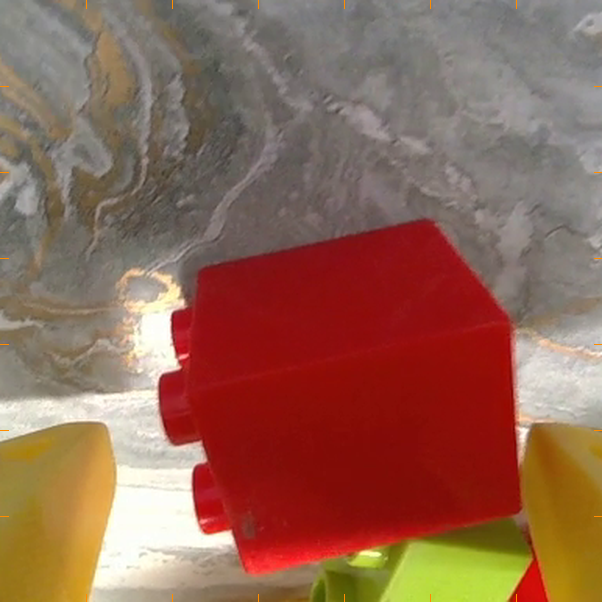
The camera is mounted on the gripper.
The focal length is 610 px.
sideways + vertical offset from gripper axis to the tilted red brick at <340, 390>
Right 0.2cm and up 2.7cm.
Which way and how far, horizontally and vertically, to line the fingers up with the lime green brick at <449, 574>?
Right 1.8cm and down 0.7cm.
